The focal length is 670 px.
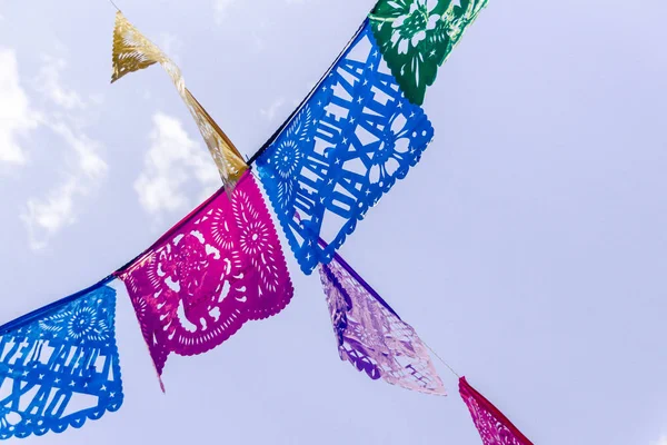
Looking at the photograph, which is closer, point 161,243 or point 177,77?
point 177,77

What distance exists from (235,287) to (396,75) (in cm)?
177

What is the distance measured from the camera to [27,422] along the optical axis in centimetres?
423

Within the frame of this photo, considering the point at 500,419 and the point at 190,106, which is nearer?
the point at 190,106

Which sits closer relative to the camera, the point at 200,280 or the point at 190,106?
the point at 190,106

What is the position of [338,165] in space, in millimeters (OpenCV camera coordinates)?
(29, -331, 3848)

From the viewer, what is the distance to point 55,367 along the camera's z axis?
4402mm

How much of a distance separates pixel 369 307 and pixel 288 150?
1.15 m

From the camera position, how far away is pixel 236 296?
14.6 ft

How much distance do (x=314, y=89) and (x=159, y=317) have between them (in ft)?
5.88

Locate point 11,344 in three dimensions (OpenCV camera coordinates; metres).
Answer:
(-2.08, 0.79, 4.31)

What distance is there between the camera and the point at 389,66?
3.72 m

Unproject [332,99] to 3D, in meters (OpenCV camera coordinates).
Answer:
(0.00, -0.72, 3.90)

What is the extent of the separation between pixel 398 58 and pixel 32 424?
3.21 metres

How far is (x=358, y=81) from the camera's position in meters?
3.86

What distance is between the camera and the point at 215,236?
4.50 metres

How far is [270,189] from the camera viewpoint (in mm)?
4027

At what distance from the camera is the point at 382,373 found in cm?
432

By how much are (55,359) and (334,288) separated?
1.92 meters

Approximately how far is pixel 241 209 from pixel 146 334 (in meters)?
1.01

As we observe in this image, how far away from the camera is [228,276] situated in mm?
4469
